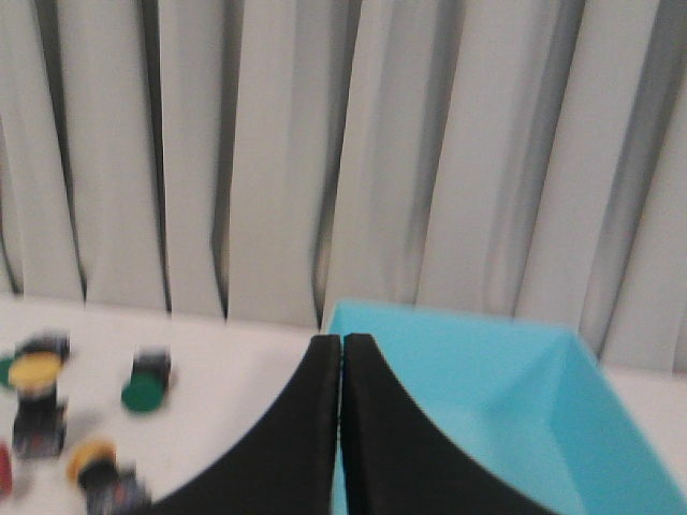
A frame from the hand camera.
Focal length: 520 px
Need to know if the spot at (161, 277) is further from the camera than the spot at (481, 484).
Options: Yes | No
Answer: Yes
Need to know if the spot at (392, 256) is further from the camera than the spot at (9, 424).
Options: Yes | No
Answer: Yes
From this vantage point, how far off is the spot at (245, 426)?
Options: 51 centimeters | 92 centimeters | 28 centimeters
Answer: 51 centimeters
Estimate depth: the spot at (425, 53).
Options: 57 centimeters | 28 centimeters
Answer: 57 centimeters
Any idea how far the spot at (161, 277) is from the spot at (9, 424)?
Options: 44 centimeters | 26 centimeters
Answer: 26 centimeters
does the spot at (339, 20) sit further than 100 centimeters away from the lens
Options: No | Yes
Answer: No
